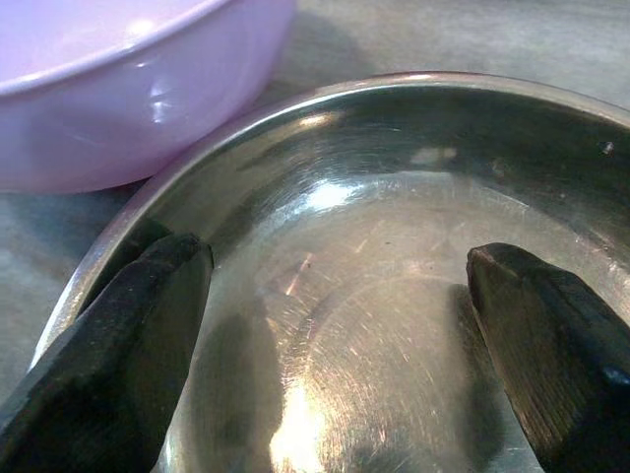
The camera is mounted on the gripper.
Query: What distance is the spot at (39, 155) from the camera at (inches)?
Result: 3.8 inches, roughly.
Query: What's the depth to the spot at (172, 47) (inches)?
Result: Approximately 3.5 inches.
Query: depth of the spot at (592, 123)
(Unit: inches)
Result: About 4.1 inches.
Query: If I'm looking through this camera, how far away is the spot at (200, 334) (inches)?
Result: I'd say 4.2 inches.
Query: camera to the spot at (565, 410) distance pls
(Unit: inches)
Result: 2.5 inches.
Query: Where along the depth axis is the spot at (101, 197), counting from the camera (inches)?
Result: Looks like 5.3 inches.
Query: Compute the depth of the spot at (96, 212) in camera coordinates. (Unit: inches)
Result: I'd estimate 5.2 inches.
